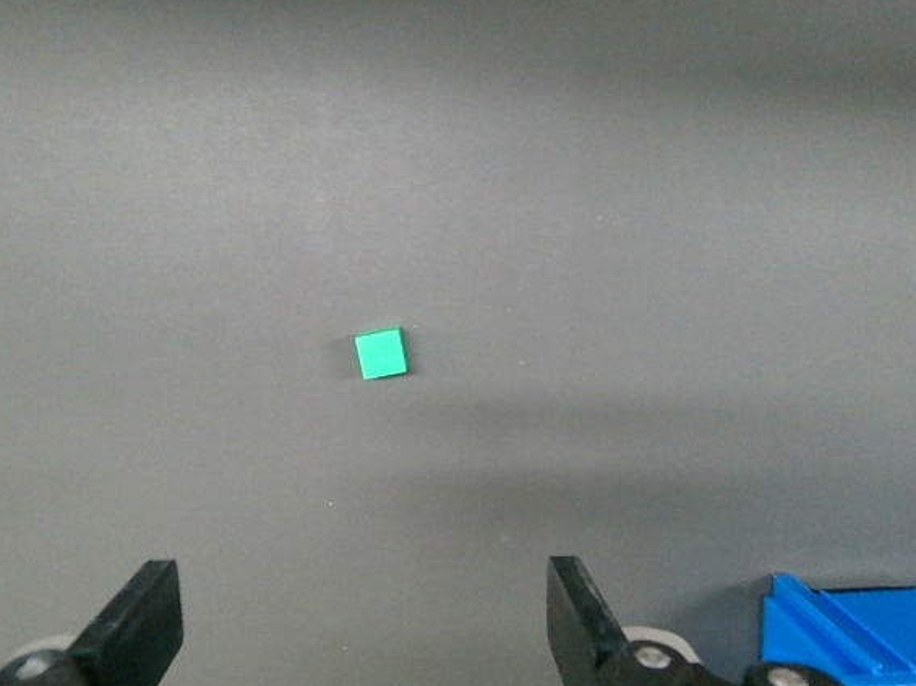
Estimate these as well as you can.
sensor-to-green cube at (380, 347) distance (metres) = 0.514
gripper-frame up/down to the green cube at (380, 347) (metres) = up: 0.043
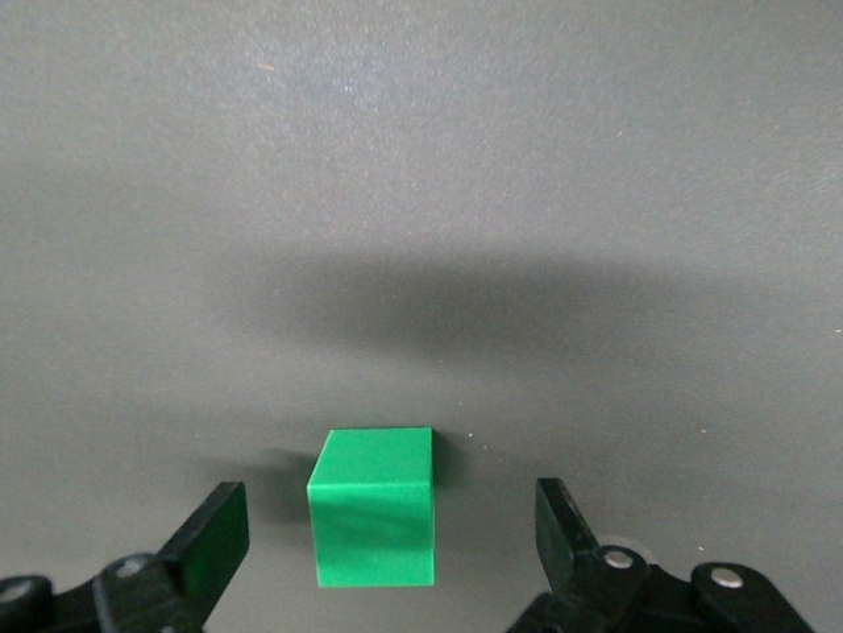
sensor-to-green cube at (370, 487) distance (metres) = 0.145
gripper-frame up/down to the green cube at (370, 487) (metres) = up: 0.017
